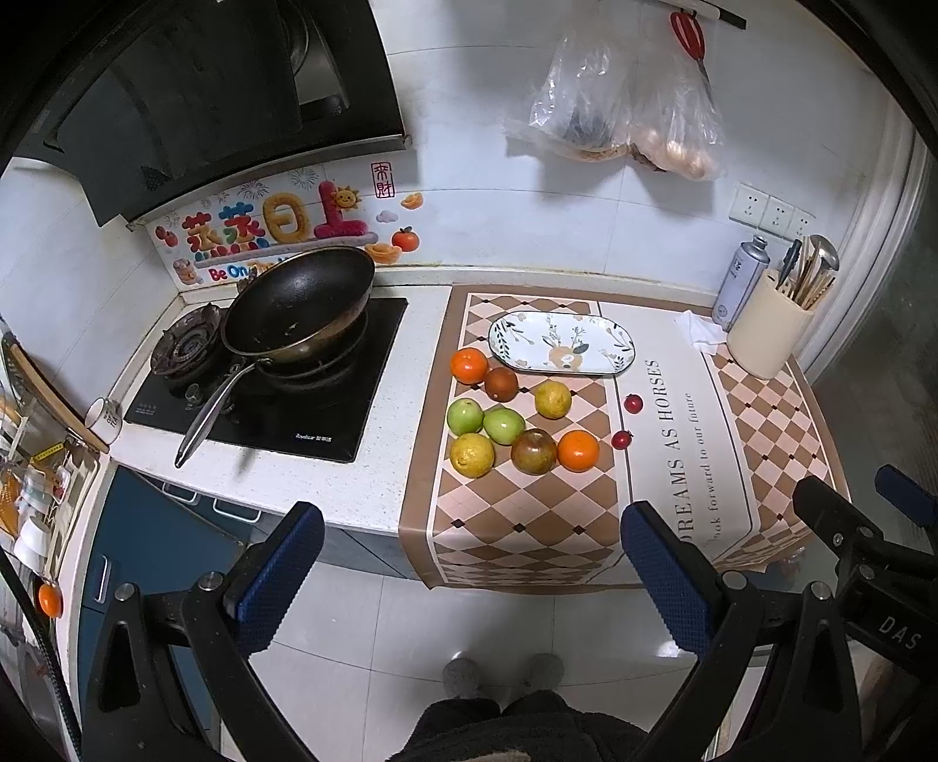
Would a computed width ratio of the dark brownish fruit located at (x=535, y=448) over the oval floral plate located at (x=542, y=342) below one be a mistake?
no
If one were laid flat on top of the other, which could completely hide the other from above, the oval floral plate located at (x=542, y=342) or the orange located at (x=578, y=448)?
the oval floral plate
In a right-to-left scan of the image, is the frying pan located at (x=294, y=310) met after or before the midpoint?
after
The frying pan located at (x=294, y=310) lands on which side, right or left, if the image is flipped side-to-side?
right
